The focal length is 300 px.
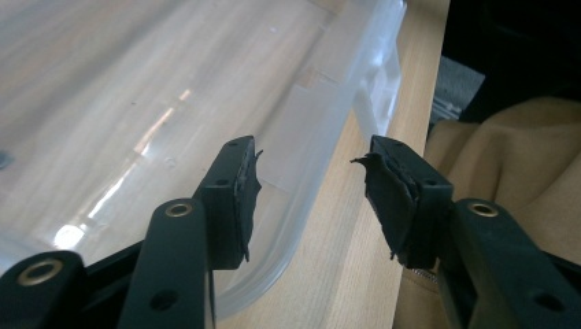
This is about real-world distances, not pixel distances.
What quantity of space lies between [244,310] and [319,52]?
0.739ft

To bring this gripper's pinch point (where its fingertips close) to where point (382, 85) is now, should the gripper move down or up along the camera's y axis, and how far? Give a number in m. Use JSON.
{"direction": "up", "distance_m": 0.044}

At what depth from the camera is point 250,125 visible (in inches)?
8.72

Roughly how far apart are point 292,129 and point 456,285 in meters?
0.17

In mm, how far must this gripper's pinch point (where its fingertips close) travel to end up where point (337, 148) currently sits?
130

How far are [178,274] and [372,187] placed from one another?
0.07m

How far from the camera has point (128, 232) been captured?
16.7cm

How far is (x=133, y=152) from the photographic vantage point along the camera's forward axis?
18.9 cm

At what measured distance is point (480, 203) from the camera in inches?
2.92

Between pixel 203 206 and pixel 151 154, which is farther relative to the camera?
pixel 151 154

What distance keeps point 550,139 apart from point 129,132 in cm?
33.1

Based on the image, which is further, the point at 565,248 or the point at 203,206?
the point at 565,248

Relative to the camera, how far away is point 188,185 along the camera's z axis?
18.8cm

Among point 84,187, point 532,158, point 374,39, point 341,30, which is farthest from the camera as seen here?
point 341,30

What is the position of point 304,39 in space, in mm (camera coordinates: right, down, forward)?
(14, -119, 282)

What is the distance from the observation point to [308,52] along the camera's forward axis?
10.83 inches

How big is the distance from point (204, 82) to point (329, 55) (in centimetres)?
12.2

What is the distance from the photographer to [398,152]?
96mm

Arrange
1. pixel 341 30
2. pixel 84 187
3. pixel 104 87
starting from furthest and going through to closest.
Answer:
pixel 341 30, pixel 104 87, pixel 84 187

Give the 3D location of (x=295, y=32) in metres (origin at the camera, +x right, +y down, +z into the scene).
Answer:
(0.005, -0.127, 0.283)

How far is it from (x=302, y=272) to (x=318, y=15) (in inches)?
9.93

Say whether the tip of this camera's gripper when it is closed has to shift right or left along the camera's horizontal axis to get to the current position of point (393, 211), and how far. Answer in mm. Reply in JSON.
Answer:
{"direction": "right", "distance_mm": 27}

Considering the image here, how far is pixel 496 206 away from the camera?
0.239ft

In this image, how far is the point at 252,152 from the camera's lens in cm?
10.6

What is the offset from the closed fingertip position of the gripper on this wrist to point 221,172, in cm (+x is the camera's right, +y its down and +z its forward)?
(-2.5, 0.7, -2.1)

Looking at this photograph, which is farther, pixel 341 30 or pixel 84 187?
pixel 341 30

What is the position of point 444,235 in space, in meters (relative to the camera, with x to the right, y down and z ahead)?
(0.041, 0.019, 0.079)
